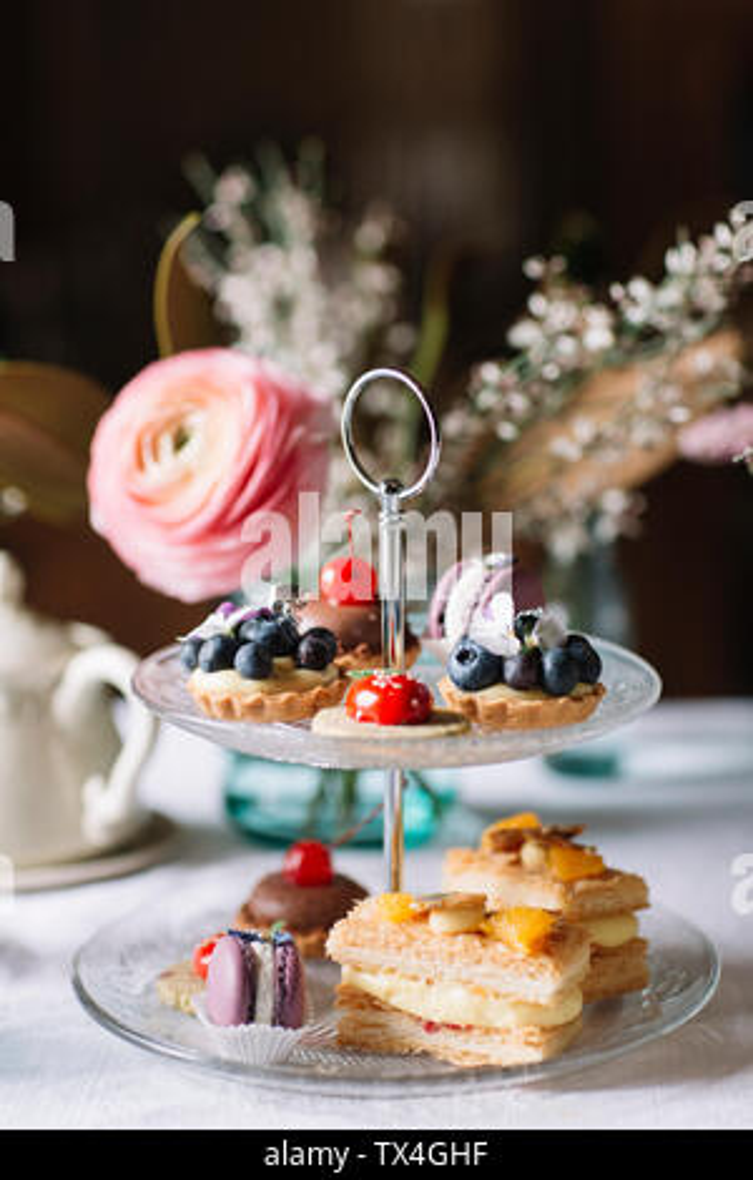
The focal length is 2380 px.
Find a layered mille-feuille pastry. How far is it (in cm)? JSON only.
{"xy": [458, 980], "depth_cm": 94.2}
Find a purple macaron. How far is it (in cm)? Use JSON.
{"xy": [254, 980], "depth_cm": 94.8}
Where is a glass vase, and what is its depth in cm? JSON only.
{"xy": [596, 618], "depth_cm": 135.9}
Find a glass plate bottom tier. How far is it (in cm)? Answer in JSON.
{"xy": [365, 1075], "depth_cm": 92.7}
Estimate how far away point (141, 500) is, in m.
1.069
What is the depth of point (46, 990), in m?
1.036
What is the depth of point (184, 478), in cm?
105.9
